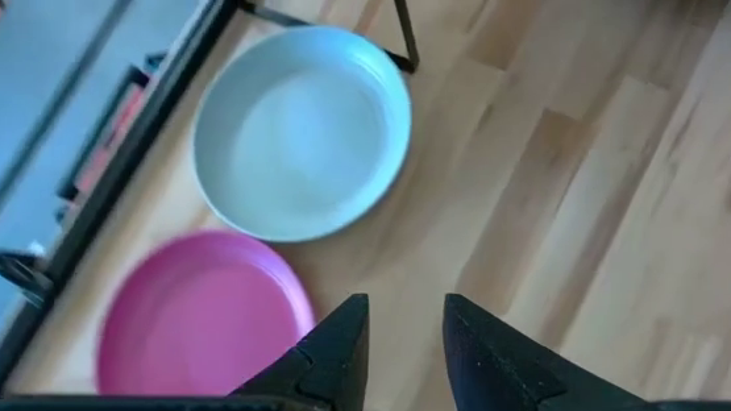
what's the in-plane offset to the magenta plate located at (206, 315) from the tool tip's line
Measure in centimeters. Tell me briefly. Approximately 15.5 centimetres to the left and 13.1 centimetres down.
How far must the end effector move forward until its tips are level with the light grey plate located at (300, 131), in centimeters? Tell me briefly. 30.0 centimetres or so.
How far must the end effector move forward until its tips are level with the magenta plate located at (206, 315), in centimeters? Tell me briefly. Close to 22.5 centimetres.
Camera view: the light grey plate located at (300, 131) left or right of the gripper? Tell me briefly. Should be left.
